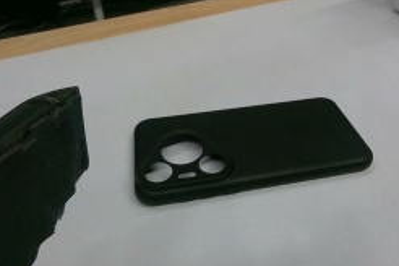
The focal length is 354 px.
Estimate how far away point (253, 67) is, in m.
0.36
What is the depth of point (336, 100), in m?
0.31
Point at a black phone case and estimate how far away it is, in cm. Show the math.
Location: (250, 146)
Edge pixels: (136, 165), (357, 133)
Size in the image = sqrt((357 - 136)**2 + (165 - 133)**2) = 223 px
True size ~ 16.1 cm
Distance from the camera = focal length * true size / size in the image = 354 * 16.1 / 223 = 25.6 cm
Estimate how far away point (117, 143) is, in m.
0.27
